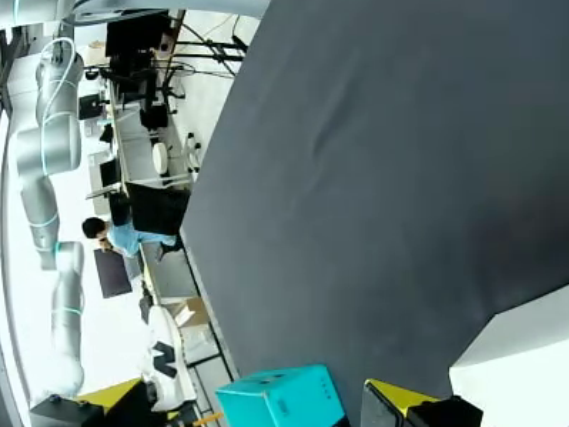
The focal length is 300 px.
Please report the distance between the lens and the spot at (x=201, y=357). Roughly 3054 millimeters
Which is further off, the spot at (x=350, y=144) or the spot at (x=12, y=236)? The spot at (x=12, y=236)
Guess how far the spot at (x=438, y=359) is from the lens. Roughly 352 millimeters
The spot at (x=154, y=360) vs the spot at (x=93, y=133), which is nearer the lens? The spot at (x=154, y=360)
